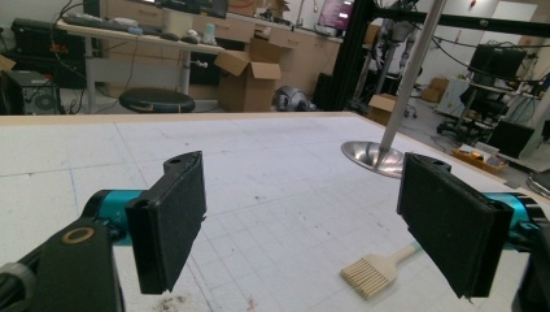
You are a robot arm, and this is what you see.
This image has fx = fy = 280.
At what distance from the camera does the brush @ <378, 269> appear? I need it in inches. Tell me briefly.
Looking through the camera, the brush @ <378, 269> is about 10.1 in away.
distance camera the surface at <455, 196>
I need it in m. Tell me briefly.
The surface at <455, 196> has a depth from the camera of 0.073 m.
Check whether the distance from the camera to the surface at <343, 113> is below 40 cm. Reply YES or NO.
NO.
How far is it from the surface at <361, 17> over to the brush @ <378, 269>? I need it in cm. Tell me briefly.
The real-world distance between the surface at <361, 17> and the brush @ <378, 269> is approximately 147.4 cm.
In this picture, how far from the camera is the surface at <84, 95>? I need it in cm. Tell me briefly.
From where the picture was taken, the surface at <84, 95> is about 216.7 cm away.
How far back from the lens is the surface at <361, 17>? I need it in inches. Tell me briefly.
Seen from the camera, the surface at <361, 17> lies at a depth of 56.5 in.
